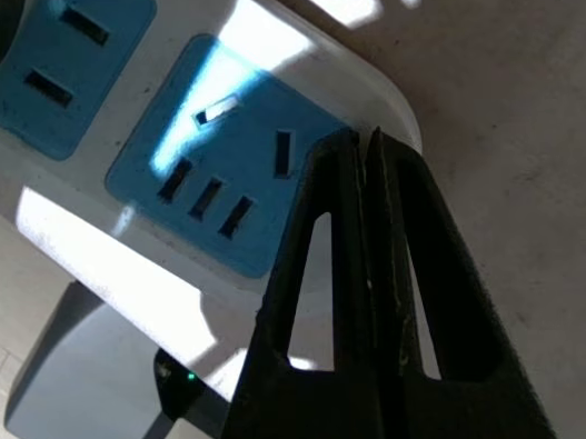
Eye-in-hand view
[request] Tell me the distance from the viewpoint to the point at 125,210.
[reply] It's roughly 0.165 m from the lens.
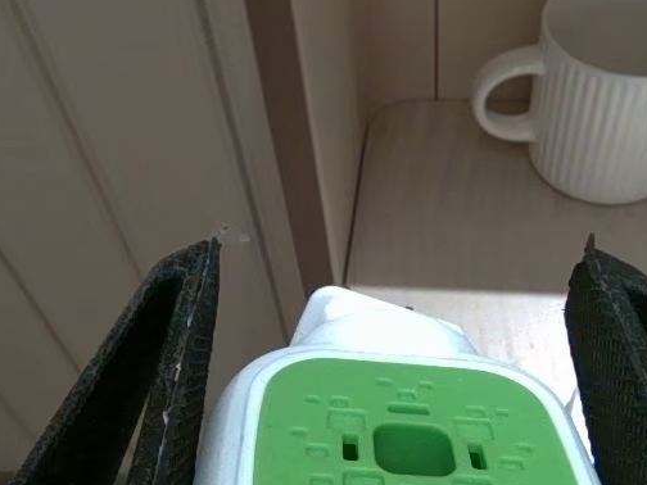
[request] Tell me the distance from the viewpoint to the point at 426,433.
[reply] It's roughly 0.101 m from the lens.
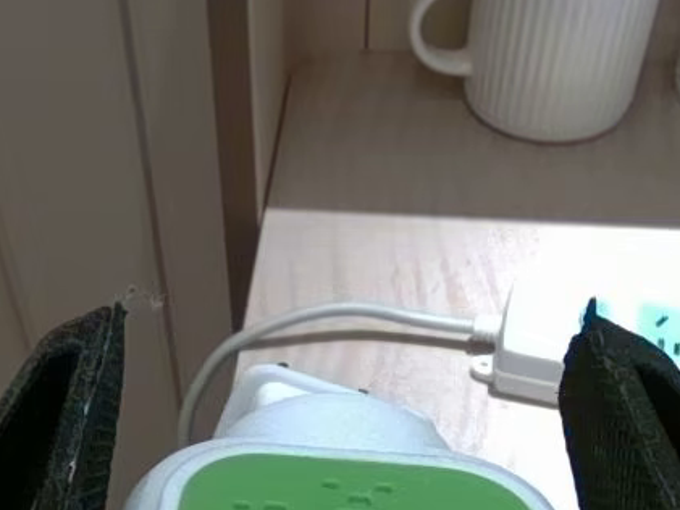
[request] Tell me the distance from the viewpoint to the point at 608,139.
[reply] It's roughly 0.573 m from the lens.
